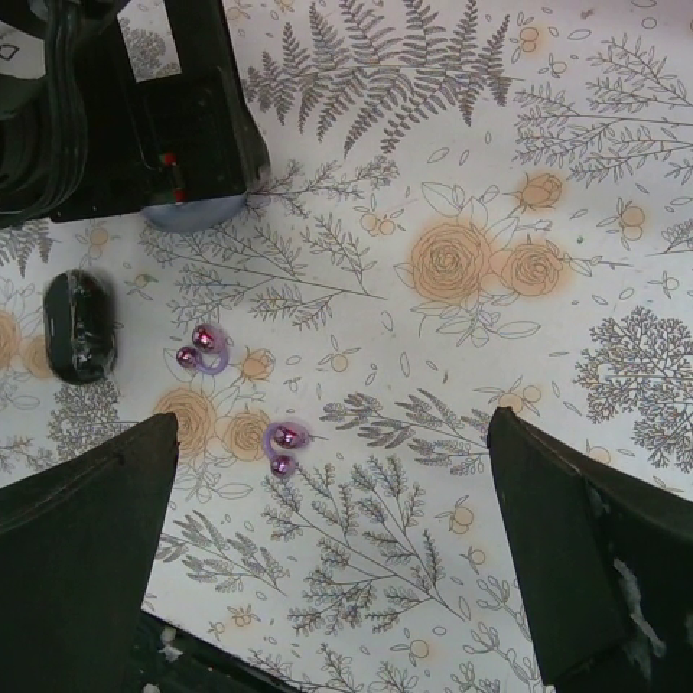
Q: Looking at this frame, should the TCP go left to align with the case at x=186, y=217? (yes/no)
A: yes
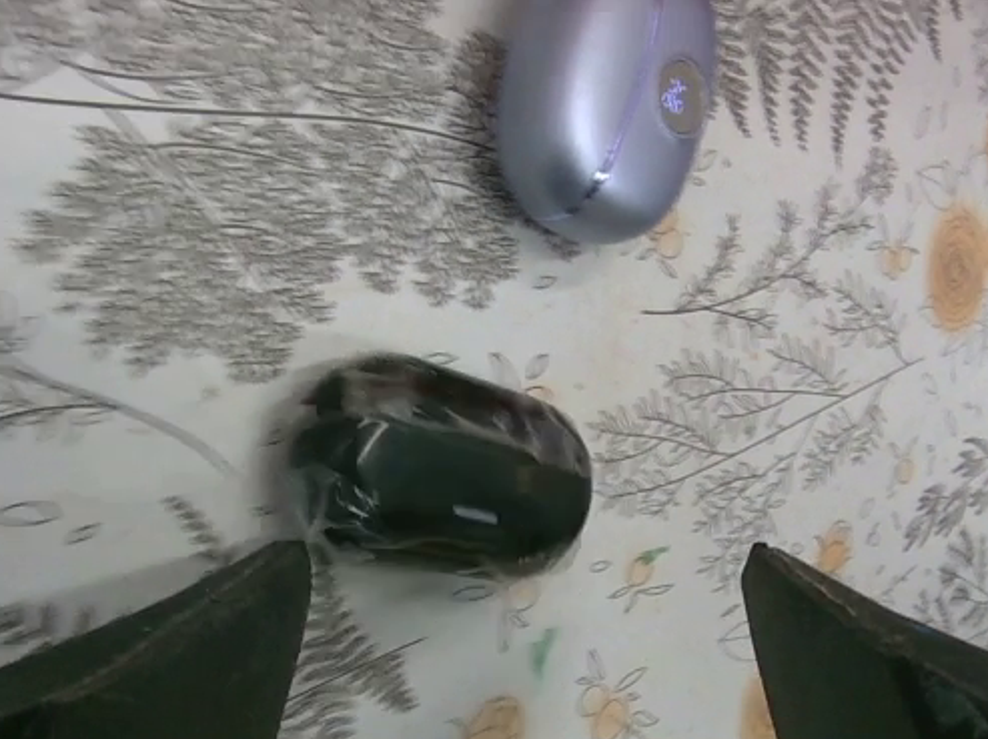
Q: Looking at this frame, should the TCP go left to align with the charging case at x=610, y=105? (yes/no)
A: no
